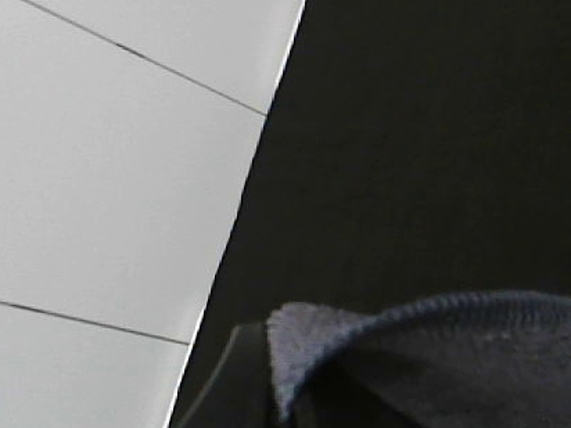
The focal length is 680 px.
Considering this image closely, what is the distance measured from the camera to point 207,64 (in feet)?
3.140

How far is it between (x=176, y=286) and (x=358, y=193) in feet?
1.116

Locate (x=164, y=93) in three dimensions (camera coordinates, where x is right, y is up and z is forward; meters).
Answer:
(-0.165, 0.164, 0.922)

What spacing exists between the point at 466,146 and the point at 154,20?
0.454 metres

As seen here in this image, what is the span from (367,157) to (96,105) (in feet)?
1.154

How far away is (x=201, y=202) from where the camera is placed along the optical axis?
3.265 feet

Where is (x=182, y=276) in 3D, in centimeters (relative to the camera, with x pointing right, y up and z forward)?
(-15.2, -9.1, 100.3)

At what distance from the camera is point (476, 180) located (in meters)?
0.669

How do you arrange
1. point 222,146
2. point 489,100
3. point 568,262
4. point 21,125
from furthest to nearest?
point 222,146 > point 21,125 > point 489,100 > point 568,262

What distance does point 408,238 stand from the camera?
0.722 m

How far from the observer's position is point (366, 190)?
0.794m

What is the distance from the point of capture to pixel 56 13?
32.26 inches

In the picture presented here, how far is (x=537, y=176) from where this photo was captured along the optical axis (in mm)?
616

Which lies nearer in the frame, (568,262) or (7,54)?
(568,262)

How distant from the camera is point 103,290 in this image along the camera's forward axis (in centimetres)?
93.8

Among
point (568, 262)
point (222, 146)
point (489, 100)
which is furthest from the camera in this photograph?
point (222, 146)

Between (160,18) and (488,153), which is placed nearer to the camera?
(488,153)

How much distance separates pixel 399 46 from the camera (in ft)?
2.669

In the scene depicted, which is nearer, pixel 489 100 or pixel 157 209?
pixel 489 100

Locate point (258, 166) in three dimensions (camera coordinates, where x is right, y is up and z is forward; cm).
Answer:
(-4.0, 6.9, 99.9)

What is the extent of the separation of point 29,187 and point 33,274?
0.117 metres

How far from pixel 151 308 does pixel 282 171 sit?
0.899 feet

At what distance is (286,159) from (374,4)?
0.236m
